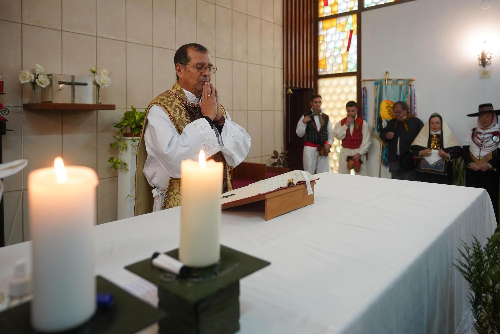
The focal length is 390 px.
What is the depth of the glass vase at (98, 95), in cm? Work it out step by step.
Edges: (98, 84), (98, 104)
Actual size ≈ 19.7 cm
Size in pixels = 104 − 84 = 20 px
Distance from the camera = focal length × actual size / size in pixels = 390 × 19.7 / 20 = 384.1 cm
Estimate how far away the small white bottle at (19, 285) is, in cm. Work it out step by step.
Edges: (19, 260), (19, 303)
Actual size ≈ 7.1 cm
Size in pixels = 303 − 260 = 43 px
Distance from the camera = focal length × actual size / size in pixels = 390 × 7.1 / 43 = 64.4 cm
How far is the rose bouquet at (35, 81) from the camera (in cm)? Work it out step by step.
Edges: (22, 70), (36, 102)
Actual size ≈ 31.9 cm
Size in pixels = √((36 − 22)² + (102 − 70)²) = 35 px
Distance from the camera = focal length × actual size / size in pixels = 390 × 31.9 / 35 = 355.5 cm
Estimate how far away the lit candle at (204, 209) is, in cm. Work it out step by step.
Edges: (202, 149), (199, 267)
Actual size ≈ 19.3 cm
Size in pixels = √((202 − 199)² + (267 − 149)²) = 118 px
Distance from the camera = focal length × actual size / size in pixels = 390 × 19.3 / 118 = 63.8 cm
